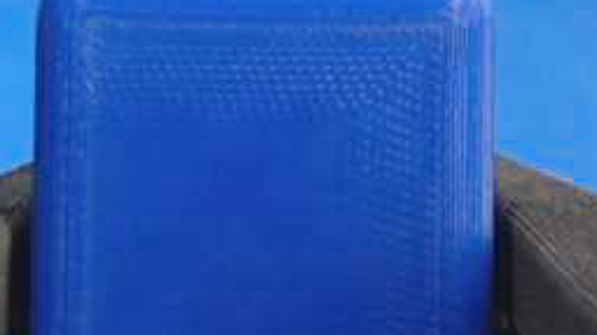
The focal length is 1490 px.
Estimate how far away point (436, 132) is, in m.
0.14
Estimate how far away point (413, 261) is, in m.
0.14
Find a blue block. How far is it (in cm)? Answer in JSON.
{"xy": [261, 235], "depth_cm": 13.5}
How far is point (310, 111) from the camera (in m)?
0.14
